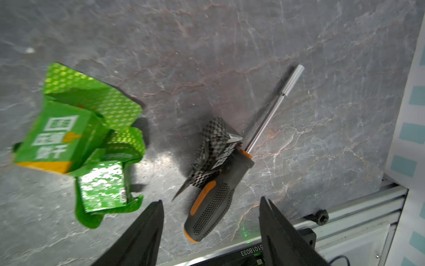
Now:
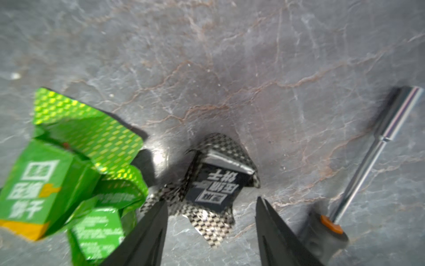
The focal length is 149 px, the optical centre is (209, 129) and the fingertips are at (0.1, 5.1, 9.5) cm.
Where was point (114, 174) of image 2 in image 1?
[119, 131]
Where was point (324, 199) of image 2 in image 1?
[270, 154]
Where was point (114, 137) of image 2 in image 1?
[119, 103]
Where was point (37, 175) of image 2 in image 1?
[59, 127]
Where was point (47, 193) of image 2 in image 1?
[70, 139]
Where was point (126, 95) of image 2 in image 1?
[128, 72]
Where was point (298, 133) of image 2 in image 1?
[250, 105]
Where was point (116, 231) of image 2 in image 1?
[117, 182]
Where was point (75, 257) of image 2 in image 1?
[77, 209]
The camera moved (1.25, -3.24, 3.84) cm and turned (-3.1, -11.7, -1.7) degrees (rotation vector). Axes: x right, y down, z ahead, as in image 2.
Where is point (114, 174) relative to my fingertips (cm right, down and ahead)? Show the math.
In image 1: (119, 131)
Lens distortion: small
Corrected for the turn = (119, 131) rotated by (3.1, 11.7, 1.7) degrees = (156, 121)
Disparity in y = 121 - 174 = -53 px
Pixels from centre = 121 - 129 = -8 px
Depth = (focal length * move down - pixels from centre * move ahead) / disparity = (149 * (-3.24) - (-8) * 3.84) / (-53) = (-482.76 - (-30.72)) / (-53) = -452.04 / (-53) = 8.5 cm
Right of the camera ≈ -5.5 cm
Down from the camera ≈ 2.4 cm
From the fingertips = (right, down, depth) - fingertips = (-5.5, 2.4, 8.5) - (0.1, 5.1, 9.5) = (-5.6, -2.7, -1.0) cm
Between the fingers? no
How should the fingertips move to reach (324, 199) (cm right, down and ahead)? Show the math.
In image 1: (270, 154)
Lens distortion: small
Corrected for the turn = (270, 154) rotated by (3.1, 11.7, 1.7) degrees = (308, 151)
Disparity in y = 151 - 199 = -48 px
Pixels from centre = 151 - 129 = 22 px
Depth = (focal length * move down - pixels from centre * move ahead) / disparity = (149 * (-3.24) - 22 * 3.84) / (-48) = (-482.76 - 84.48) / (-48) = -567.24 / (-48) = 11.8 cm
Right of the camera ≈ 9.1 cm
Down from the camera ≈ 5.2 cm
From the fingertips = (right, down, depth) - fingertips = (9.1, 5.2, 11.8) - (0.1, 5.1, 9.5) = (9.0, 0.1, 2.3) cm
Between the fingers? no
